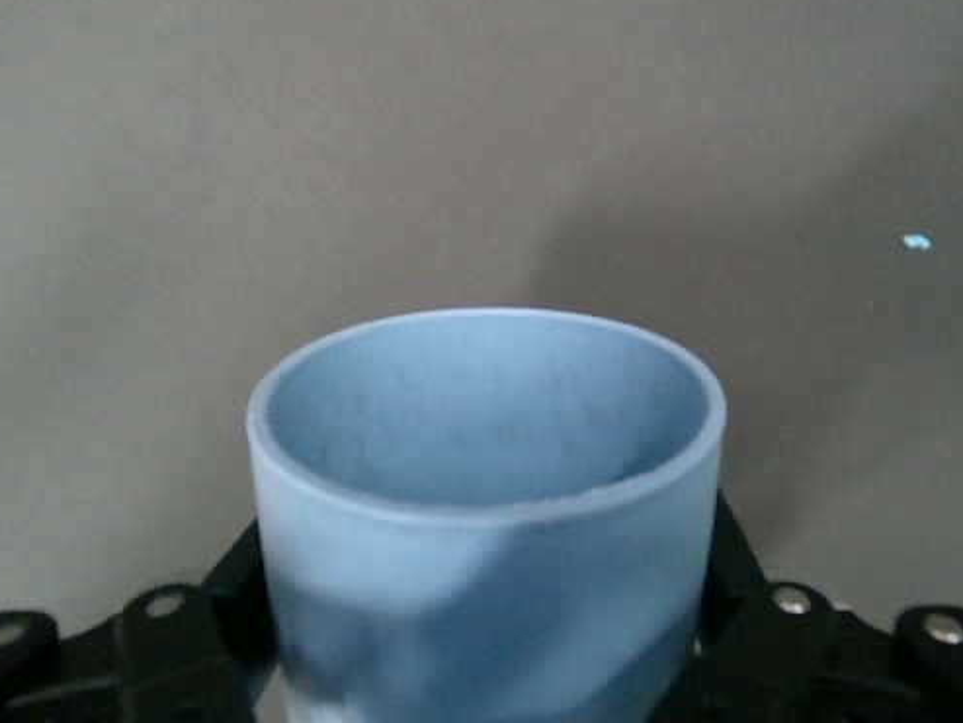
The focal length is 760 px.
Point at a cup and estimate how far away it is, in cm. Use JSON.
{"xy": [483, 479], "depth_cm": 15.9}
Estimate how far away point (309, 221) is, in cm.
21.0
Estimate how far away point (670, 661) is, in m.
0.11
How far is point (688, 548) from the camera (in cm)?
10.6
